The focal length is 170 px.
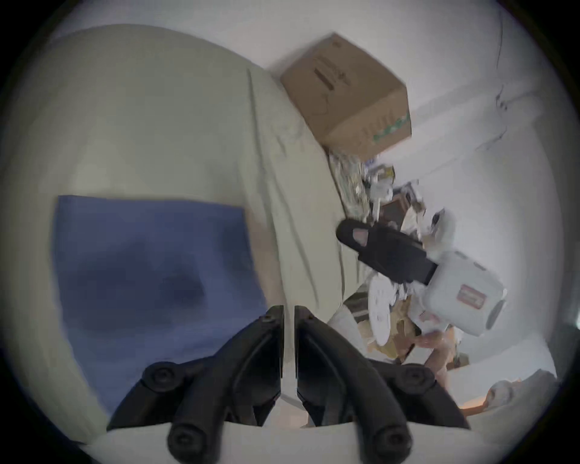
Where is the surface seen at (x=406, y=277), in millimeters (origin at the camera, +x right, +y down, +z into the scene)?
(116, 45, 143)

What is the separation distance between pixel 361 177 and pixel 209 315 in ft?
2.568

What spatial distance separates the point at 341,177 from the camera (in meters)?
0.649

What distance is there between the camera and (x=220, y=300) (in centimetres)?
17.2

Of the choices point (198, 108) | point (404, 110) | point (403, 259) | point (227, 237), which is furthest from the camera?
point (404, 110)

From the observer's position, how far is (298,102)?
738mm

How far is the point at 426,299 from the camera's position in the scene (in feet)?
0.423

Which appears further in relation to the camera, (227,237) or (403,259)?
(227,237)

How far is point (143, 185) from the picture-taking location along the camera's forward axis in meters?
0.142

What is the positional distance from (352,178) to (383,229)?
586mm

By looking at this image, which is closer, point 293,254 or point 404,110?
point 293,254

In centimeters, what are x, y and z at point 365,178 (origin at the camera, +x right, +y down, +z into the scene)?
(36.3, -26.3, 75.7)

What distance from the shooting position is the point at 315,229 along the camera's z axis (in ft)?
1.249

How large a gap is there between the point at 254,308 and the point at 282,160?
32.7 cm

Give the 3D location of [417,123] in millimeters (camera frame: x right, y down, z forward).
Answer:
(1608, -1387, 1495)

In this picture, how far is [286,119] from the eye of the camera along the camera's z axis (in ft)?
1.744

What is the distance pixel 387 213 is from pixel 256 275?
2516mm

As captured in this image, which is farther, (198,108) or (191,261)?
(198,108)

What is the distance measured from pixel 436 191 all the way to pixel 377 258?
3225mm

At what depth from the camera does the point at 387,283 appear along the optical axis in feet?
2.363

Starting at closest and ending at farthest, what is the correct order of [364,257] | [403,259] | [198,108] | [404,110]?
[403,259] < [364,257] < [198,108] < [404,110]

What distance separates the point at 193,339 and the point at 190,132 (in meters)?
0.284

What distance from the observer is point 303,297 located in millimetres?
272
